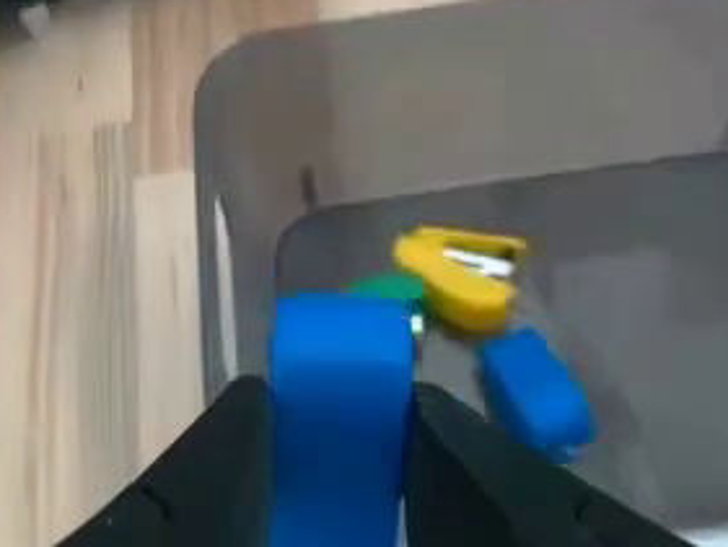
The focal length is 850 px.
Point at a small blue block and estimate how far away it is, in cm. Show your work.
Pixel: (534, 397)
Edges: (490, 339), (574, 451)
Size in the image = sqrt((574 - 490)**2 + (451 - 339)**2) = 140 px
Real size ~ 3.8 cm
Depth = focal length * real size / size in the image = 850 * 3.8 / 140 = 23.1 cm
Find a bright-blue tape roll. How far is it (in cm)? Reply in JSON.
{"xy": [340, 343], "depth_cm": 10.4}
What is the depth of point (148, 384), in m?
0.279
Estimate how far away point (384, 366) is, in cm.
10.3
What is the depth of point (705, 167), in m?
0.281
